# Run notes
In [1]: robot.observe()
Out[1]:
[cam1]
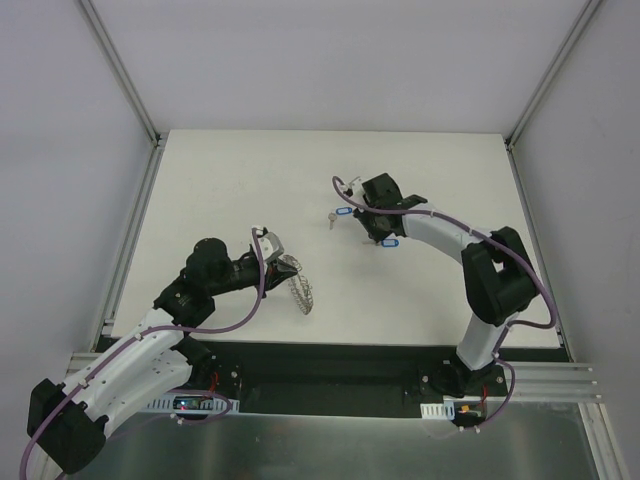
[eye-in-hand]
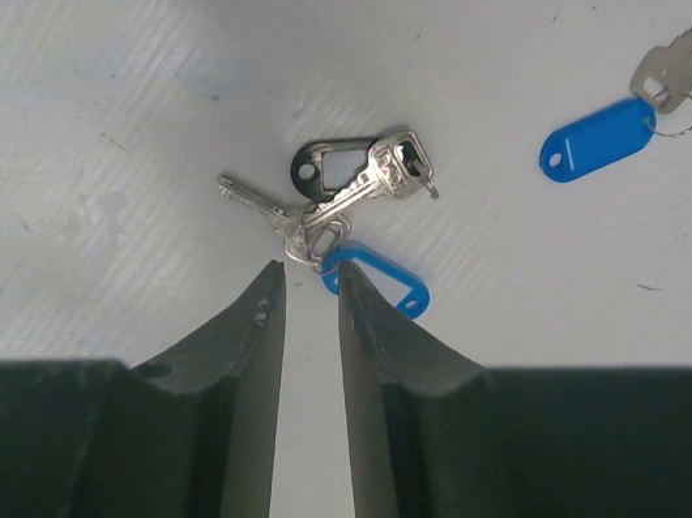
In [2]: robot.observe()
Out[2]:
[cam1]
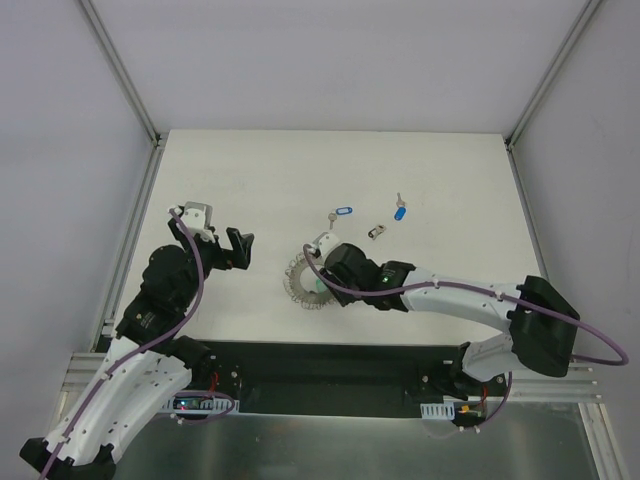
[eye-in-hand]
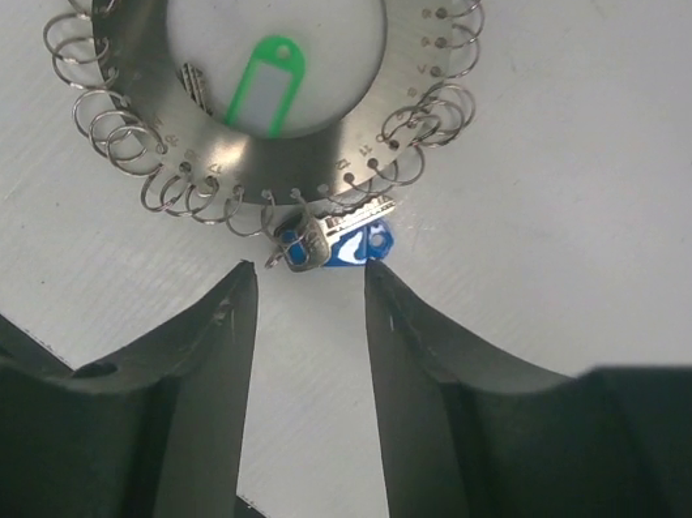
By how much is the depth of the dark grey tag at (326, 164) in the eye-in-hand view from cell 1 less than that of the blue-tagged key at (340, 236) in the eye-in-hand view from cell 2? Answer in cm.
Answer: 3.5 cm
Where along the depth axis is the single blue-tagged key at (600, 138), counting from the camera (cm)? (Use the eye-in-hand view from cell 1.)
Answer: Approximately 19.7 cm
